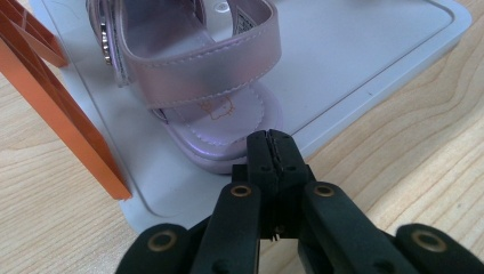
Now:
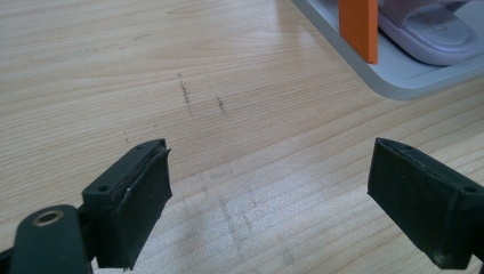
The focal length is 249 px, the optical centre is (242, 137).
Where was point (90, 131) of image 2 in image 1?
out of view
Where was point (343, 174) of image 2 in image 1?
out of view
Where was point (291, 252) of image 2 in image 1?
out of view
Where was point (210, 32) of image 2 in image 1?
out of view
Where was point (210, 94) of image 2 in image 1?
out of view
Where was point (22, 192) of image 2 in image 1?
out of view
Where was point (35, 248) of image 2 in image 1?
on the gripper
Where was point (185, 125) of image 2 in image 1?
out of view
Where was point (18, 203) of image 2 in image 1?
out of view
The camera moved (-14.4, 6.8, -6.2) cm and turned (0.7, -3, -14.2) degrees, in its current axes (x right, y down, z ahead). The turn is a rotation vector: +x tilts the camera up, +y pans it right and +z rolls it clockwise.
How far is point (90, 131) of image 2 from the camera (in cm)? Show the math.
Match in image 1: out of view, so can't triangulate
Depth by eye: about 15.7 cm
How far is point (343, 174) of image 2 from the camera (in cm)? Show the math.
Match in image 1: out of view, so can't triangulate
Depth by eye: about 14.5 cm
